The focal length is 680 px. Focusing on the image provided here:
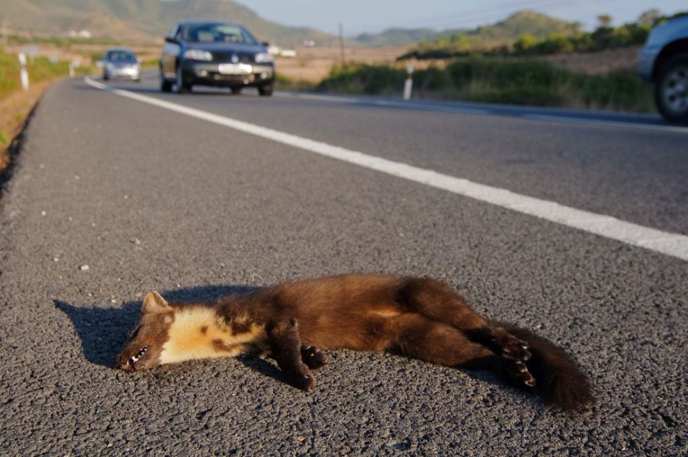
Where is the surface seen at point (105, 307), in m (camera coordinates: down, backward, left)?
(0.30, -2.55, 0.89)

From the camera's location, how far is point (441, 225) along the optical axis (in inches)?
149

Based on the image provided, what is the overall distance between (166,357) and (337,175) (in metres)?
3.20

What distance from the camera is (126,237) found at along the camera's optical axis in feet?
11.5

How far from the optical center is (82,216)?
392 cm

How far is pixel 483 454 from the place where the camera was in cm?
163

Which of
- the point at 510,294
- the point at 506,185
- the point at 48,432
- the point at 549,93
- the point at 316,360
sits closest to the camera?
the point at 48,432

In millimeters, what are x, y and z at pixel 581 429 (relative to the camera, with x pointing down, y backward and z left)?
(514, -1747, -609)

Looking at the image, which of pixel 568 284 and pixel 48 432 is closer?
pixel 48 432

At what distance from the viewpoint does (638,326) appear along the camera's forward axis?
240 centimetres

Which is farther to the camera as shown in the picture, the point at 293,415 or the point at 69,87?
the point at 69,87

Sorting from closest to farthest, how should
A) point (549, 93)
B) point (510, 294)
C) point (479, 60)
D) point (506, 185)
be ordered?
point (510, 294)
point (506, 185)
point (549, 93)
point (479, 60)

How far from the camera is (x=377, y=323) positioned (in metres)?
2.34

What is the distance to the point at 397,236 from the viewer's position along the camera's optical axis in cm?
356

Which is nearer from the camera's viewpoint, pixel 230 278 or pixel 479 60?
pixel 230 278

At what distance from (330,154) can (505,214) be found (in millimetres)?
2535

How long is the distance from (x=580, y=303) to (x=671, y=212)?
1.90m

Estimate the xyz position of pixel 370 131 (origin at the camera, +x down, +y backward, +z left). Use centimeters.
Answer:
(-119, -837, -33)

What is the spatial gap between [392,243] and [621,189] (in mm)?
2270

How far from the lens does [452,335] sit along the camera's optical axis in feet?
7.31

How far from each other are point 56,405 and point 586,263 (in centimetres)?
232

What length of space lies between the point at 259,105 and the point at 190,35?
530cm

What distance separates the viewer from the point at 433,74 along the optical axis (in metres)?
26.8
